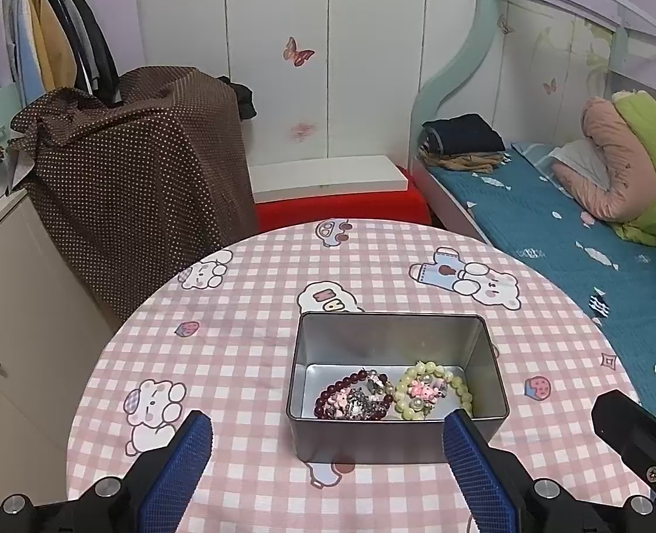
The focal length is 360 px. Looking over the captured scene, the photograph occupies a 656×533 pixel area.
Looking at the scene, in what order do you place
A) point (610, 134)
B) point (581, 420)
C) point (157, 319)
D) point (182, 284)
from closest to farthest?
1. point (581, 420)
2. point (157, 319)
3. point (182, 284)
4. point (610, 134)

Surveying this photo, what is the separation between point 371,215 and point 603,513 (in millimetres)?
1381

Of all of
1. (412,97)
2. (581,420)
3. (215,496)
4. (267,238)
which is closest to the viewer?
(215,496)

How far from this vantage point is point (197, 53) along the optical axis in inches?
48.57

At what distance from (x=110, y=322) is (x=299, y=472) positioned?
1.085 meters

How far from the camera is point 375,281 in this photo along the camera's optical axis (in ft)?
1.350

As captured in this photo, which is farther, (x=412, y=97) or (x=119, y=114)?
(x=412, y=97)

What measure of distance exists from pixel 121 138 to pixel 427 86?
1.261 metres

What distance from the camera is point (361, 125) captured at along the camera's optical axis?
1.549 meters

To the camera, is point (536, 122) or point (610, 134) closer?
point (610, 134)

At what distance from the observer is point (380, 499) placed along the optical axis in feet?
0.714

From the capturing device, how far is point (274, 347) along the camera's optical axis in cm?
33.8

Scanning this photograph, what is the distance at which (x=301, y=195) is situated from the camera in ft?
4.539

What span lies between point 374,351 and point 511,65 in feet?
5.640

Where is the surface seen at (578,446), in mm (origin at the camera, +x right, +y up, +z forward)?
(219, -146, 231)

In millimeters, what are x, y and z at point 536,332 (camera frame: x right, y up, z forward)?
(224, -64, 341)

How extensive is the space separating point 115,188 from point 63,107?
404mm

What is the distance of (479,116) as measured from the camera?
1415 millimetres

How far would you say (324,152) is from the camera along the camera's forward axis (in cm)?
160.5

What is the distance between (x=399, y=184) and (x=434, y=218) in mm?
223

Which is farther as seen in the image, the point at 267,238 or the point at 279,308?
the point at 267,238

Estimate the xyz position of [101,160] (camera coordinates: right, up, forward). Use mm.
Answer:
(-535, 274, 724)

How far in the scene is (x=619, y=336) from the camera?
679 millimetres
